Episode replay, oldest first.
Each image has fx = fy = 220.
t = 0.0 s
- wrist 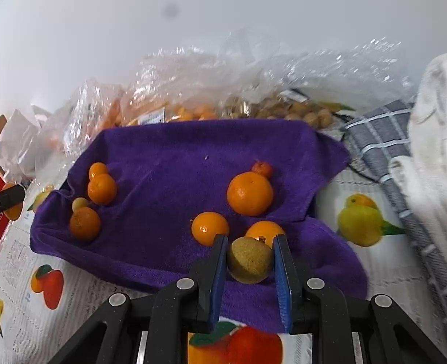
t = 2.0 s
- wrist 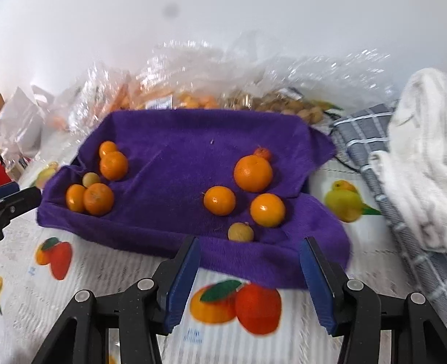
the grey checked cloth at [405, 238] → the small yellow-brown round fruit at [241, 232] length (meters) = 0.173
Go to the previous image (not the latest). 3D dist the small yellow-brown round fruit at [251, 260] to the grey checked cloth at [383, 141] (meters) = 0.215
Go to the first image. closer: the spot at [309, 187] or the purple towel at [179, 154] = spot at [309, 187]
